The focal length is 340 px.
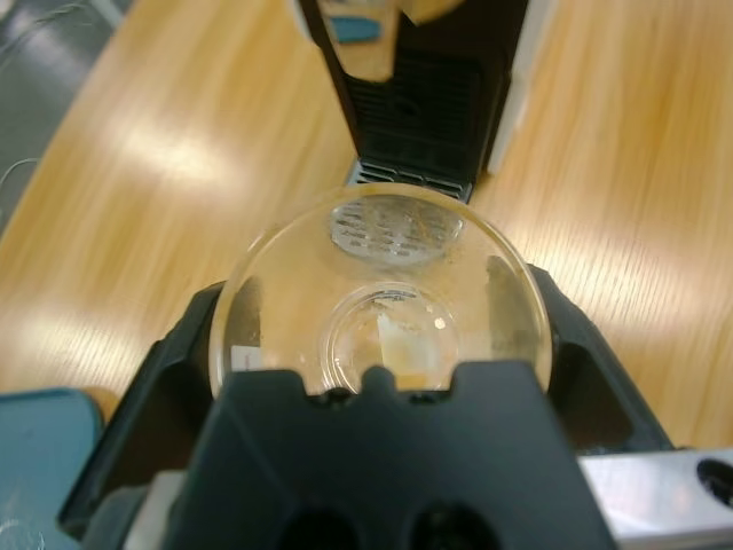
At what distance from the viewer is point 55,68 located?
4.951 ft

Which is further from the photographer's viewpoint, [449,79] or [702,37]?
[702,37]

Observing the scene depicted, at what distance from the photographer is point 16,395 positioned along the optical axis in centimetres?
26.5

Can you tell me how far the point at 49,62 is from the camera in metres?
1.528

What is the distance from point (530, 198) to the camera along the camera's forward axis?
0.785ft

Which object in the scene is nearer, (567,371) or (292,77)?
(567,371)

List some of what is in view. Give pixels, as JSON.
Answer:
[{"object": "clear glass", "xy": [378, 300]}]

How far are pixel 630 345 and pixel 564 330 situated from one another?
0.168 meters

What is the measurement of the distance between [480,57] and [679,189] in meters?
0.187

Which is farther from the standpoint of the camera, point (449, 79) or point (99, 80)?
point (99, 80)

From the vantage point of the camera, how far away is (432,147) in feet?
0.656

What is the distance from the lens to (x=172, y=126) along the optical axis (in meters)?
0.308

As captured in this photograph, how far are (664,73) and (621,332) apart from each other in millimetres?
198

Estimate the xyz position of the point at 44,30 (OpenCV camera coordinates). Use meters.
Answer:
(-1.665, -1.346, 1.599)

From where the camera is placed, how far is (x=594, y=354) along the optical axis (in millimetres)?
77

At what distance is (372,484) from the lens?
0.141 feet

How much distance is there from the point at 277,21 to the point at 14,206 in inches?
69.08

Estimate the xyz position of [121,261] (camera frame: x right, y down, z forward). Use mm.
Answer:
(-213, -30, 286)
